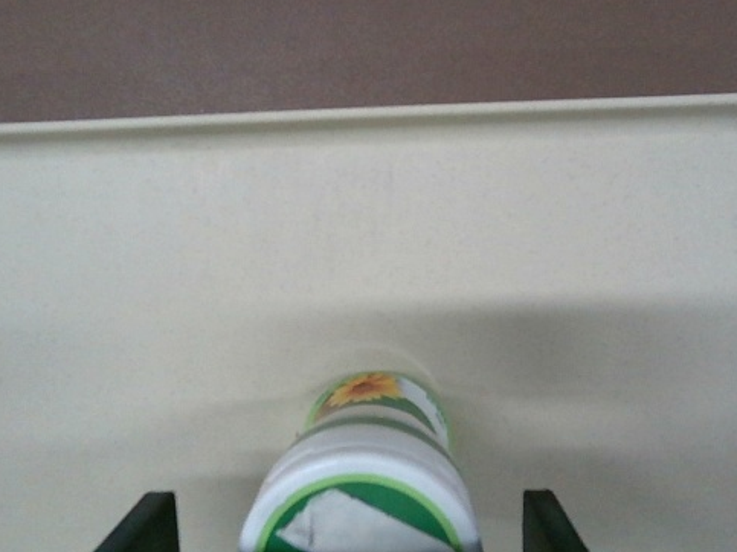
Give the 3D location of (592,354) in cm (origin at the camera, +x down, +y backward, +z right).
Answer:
(2.8, -20.3, 7.9)

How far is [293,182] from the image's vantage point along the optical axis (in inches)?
8.12

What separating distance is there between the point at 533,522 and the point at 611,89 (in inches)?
5.79

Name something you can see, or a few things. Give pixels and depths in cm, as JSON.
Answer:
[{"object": "green gum", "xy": [365, 545], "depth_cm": 12.5}]

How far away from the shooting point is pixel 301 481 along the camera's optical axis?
0.409 ft

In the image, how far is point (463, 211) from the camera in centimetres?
20.3

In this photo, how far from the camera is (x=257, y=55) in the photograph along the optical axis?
8.09 inches

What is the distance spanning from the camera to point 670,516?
8.06 inches

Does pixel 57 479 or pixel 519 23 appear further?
pixel 57 479

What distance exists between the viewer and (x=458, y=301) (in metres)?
0.205

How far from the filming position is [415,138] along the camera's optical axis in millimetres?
202

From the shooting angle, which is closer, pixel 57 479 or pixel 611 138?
pixel 611 138

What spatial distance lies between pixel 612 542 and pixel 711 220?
120mm

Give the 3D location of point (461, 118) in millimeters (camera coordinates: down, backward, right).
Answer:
(-53, -197, 31)

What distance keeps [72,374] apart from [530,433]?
0.548 ft

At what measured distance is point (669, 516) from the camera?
205 millimetres

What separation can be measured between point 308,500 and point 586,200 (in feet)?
0.450
